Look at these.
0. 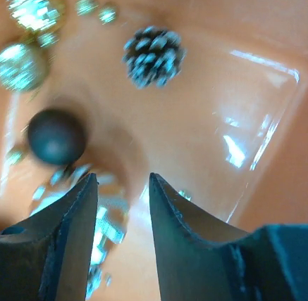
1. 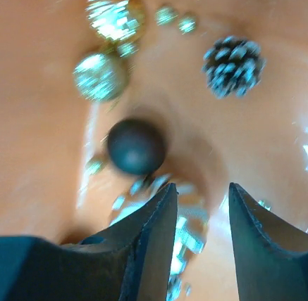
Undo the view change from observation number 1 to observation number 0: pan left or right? left
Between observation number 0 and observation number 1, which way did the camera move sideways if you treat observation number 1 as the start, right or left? right
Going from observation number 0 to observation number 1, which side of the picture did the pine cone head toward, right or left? right
